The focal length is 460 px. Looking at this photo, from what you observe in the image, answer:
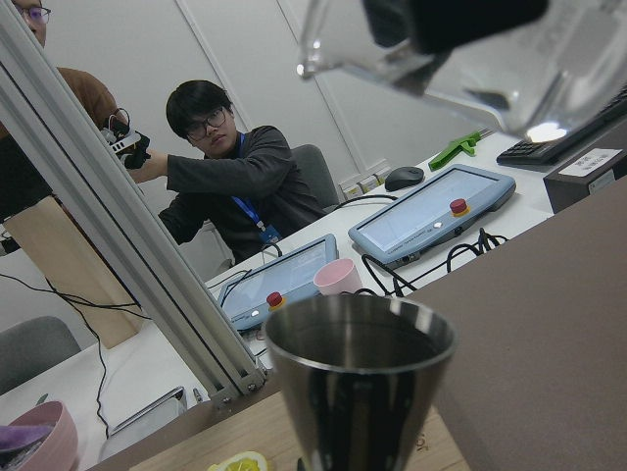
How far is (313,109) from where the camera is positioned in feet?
7.604

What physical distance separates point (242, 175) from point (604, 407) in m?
1.096

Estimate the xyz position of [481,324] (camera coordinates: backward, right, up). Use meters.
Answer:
(-0.460, 0.169, -0.087)

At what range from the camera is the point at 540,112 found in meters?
0.151

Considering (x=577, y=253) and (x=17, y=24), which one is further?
(x=577, y=253)

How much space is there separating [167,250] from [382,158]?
2.112m

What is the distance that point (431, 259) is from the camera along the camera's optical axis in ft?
2.594

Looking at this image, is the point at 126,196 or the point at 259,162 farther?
the point at 259,162

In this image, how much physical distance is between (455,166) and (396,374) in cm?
90.8

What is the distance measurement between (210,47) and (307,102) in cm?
52.5

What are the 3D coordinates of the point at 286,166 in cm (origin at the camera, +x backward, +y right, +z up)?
(-139.0, -8.4, 21.9)

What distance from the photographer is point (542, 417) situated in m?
0.346

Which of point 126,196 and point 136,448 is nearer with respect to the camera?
point 126,196

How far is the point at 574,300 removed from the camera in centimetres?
42.8

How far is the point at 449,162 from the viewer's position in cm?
113.4

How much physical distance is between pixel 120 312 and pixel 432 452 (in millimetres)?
982

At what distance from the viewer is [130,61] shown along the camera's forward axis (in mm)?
2109

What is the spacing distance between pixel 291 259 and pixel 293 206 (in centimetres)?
49.3

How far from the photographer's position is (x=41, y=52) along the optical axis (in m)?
0.403

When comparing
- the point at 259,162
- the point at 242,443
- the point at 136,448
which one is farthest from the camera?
the point at 259,162

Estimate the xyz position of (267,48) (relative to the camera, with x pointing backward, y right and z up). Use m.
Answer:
(-2.190, -0.221, 0.910)

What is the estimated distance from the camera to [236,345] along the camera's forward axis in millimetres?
517

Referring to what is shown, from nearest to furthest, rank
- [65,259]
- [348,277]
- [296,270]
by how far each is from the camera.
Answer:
[348,277] < [296,270] < [65,259]
